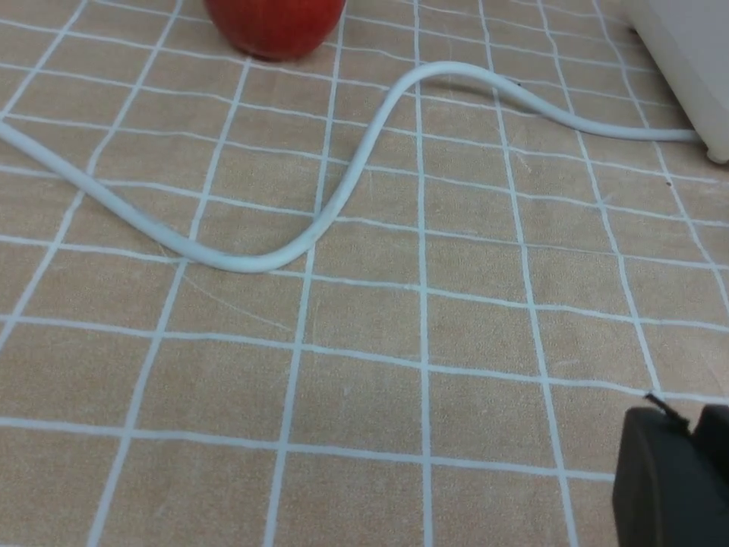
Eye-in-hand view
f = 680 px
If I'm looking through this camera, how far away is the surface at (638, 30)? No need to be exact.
around 483 mm

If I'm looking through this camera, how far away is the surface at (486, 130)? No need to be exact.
around 382 mm

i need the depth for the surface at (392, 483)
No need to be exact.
around 220 mm

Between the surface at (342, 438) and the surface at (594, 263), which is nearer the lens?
the surface at (342, 438)

